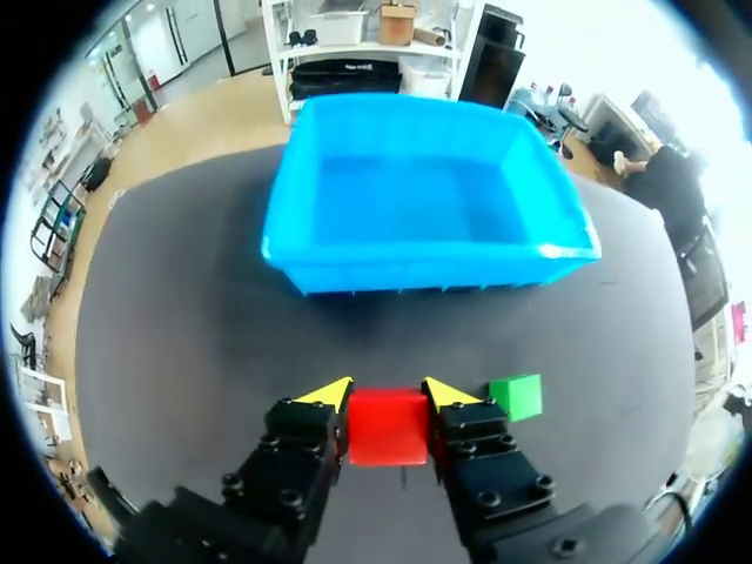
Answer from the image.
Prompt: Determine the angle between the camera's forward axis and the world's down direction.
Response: 22°

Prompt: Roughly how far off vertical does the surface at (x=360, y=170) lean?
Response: 85°

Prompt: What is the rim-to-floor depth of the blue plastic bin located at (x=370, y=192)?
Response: 69 mm

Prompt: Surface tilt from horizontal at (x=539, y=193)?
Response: 87°

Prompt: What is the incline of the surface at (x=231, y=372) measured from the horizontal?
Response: 0°

